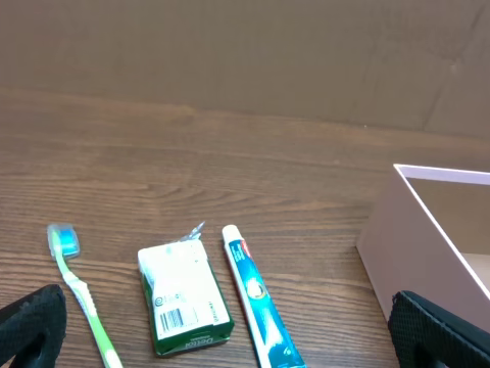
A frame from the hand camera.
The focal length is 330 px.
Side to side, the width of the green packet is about 5 centimeters.
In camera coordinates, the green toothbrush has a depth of 30 centimeters.
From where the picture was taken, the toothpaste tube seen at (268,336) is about 24 centimeters away.
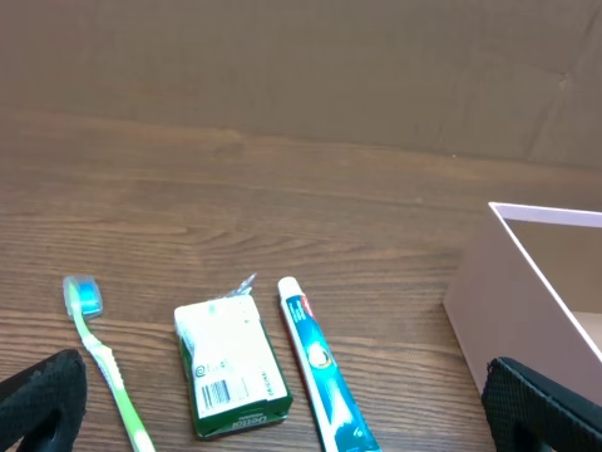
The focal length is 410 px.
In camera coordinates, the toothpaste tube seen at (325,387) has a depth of 26 centimeters.
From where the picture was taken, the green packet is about 23 centimeters away.
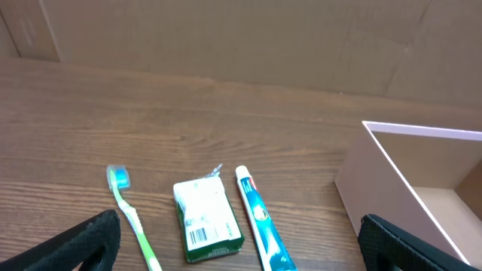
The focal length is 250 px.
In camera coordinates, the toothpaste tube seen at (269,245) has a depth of 25 centimeters.
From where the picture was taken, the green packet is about 23 centimeters away.
